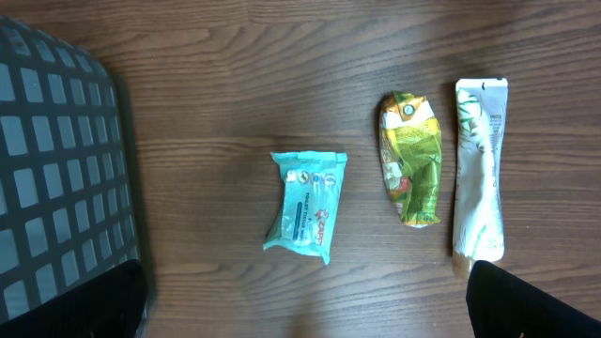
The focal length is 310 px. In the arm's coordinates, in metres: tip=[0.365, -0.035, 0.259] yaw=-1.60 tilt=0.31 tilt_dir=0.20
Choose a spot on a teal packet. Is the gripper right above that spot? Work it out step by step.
Teal packet: at (312, 169)
Where the gripper would land: (316, 166)
Gap right in the picture ≈ -0.005 m
Gap up in the picture ≈ -0.003 m
Picture right, in the arm's axes = (cos(yaw), sin(yaw)) = (cos(-1.60), sin(-1.60)) = (-0.029, -1.000)
Picture up, in the arm's axes = (-sin(yaw), cos(yaw)) = (1.000, -0.029)
Move = gap right * picture right + gap up * picture up = -0.005 * (-0.029, -1.000) + (-0.003) * (1.000, -0.029) = (-0.003, 0.005) m
Goal = tip + move = (0.365, -0.035) + (-0.003, 0.005) = (0.362, -0.030) m
Length of the move = sqrt((-0.003)^2 + 0.005^2) = 0.006 m
Lined up (within 0.02 m)? 0.006 < 0.02, so yes
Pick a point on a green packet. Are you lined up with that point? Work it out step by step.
Green packet: at (409, 128)
Where the gripper would land: (316, 166)
Gap right in the picture ≈ 0.090 m
Gap up in the picture ≈ 0.045 m
Picture right, in the arm's axes = (cos(yaw), sin(yaw)) = (cos(-1.60), sin(-1.60)) = (-0.029, -1.000)
Picture up, in the arm's axes = (-sin(yaw), cos(yaw)) = (1.000, -0.029)
Move = gap right * picture right + gap up * picture up = 0.090 * (-0.029, -1.000) + 0.045 * (1.000, -0.029) = (0.042, -0.091) m
Goal = tip + move = (0.365, -0.035) + (0.042, -0.091) = (0.407, -0.126) m
Length of the move = sqrt(0.042^2 + (-0.091)^2) = 0.100 m
Lined up (within 0.02 m)? 0.100 >= 0.02, so no
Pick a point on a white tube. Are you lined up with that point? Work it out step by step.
White tube: at (479, 243)
Where the gripper would land: (316, 166)
Gap right in the picture ≈ 0.169 m
Gap up in the picture ≈ -0.071 m
Picture right, in the arm's axes = (cos(yaw), sin(yaw)) = (cos(-1.60), sin(-1.60)) = (-0.029, -1.000)
Picture up, in the arm's axes = (-sin(yaw), cos(yaw)) = (1.000, -0.029)
Move = gap right * picture right + gap up * picture up = 0.169 * (-0.029, -1.000) + (-0.071) * (1.000, -0.029) = (-0.076, -0.167) m
Goal = tip + move = (0.365, -0.035) + (-0.076, -0.167) = (0.289, -0.202) m
Length of the move = sqrt((-0.076)^2 + (-0.167)^2) = 0.183 m
Lined up (within 0.02 m)? 0.183 >= 0.02, so no
